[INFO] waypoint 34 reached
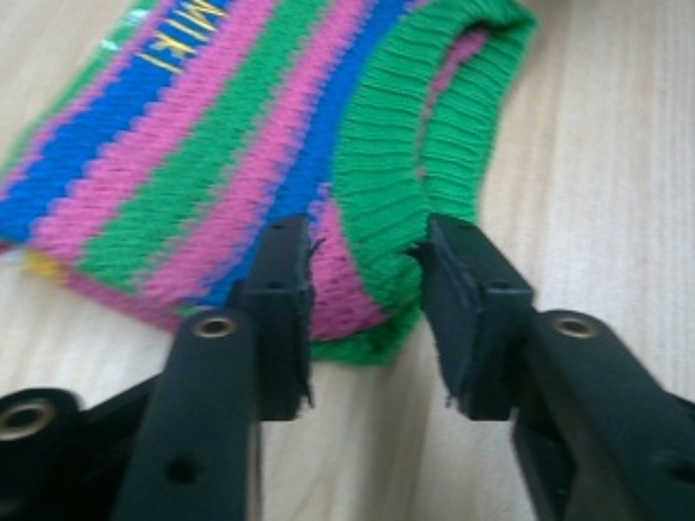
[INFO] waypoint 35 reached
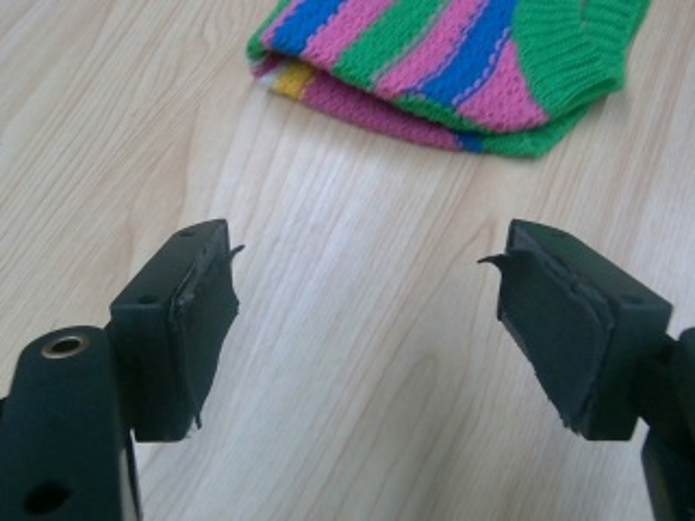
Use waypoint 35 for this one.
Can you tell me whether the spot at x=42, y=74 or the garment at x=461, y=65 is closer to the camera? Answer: the garment at x=461, y=65
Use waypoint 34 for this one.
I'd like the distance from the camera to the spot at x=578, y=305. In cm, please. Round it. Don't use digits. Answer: thirteen centimetres
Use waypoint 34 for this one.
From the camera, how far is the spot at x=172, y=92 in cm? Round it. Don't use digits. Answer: fourteen centimetres
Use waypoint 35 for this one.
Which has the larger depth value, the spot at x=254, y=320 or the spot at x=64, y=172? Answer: the spot at x=64, y=172
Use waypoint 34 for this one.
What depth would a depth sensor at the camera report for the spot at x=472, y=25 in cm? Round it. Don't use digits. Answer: sixteen centimetres
